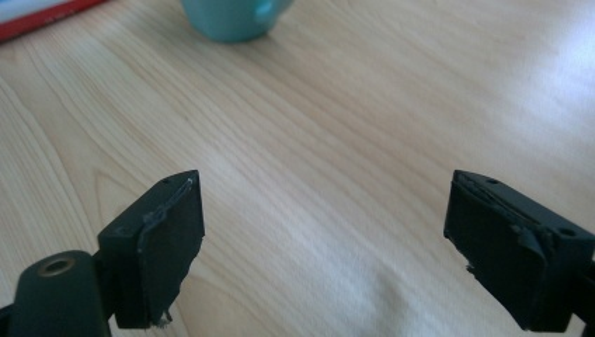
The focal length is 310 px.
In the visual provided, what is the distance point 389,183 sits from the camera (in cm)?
16.0

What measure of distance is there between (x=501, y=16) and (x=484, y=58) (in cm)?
6.4

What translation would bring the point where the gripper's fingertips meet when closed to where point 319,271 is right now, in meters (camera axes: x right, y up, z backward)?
(0.001, -0.039, -0.023)

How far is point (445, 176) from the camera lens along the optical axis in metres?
0.16

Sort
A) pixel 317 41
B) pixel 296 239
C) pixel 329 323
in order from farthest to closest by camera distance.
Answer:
pixel 317 41 → pixel 296 239 → pixel 329 323

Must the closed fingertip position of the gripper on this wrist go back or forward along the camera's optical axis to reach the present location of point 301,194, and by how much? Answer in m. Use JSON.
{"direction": "forward", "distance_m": 0.045}

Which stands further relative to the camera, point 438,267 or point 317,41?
point 317,41

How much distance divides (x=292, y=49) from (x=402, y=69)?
79 millimetres

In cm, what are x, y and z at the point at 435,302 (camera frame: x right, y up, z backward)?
(5.8, -5.7, -12.8)

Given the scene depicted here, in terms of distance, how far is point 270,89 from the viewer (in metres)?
0.20

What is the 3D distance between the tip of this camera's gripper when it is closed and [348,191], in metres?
0.05

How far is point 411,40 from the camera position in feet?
0.76

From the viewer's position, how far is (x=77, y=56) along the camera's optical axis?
224mm

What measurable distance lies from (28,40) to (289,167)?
0.778ft

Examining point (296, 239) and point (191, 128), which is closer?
point (296, 239)

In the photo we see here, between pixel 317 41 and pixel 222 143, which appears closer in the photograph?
pixel 222 143

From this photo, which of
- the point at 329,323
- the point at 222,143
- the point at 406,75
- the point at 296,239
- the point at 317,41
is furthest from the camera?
the point at 317,41

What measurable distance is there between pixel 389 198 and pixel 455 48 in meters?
0.14

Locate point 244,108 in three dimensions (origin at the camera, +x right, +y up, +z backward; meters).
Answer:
(-0.033, 0.037, -0.192)

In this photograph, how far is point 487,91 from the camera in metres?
0.20

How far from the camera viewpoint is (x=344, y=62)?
216 mm

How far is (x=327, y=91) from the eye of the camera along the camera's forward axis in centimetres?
19.9

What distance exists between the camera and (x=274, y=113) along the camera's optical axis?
0.621 feet

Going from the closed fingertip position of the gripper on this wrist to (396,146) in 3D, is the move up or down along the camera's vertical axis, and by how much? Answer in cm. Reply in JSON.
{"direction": "up", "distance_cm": 1.9}

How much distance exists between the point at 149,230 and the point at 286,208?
94mm

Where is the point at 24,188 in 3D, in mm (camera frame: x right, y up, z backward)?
(-145, -11, -161)

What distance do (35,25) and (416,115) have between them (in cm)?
29.4
